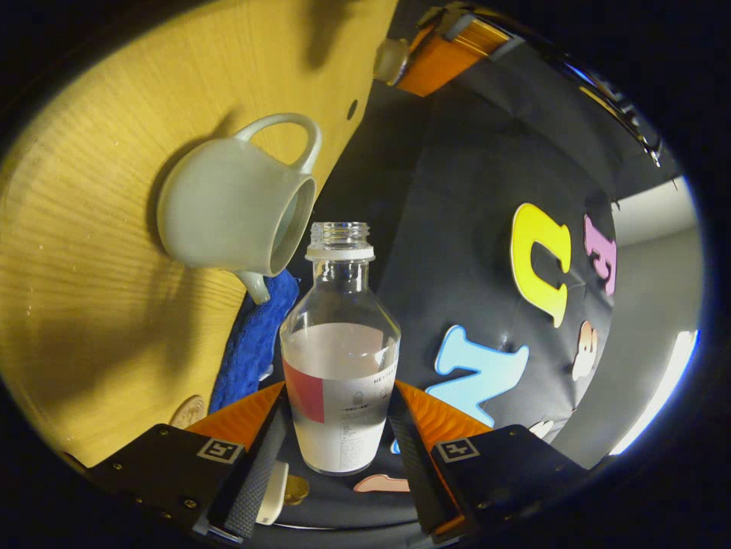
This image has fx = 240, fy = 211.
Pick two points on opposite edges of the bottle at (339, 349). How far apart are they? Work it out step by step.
Real size ~ 5.2 cm
Edge pixels: (281, 349), (399, 349)
Size in the image = 399 - 281 = 118 px
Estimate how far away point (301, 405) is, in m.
0.101
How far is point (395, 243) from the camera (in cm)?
45.7
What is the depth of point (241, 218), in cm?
6.3
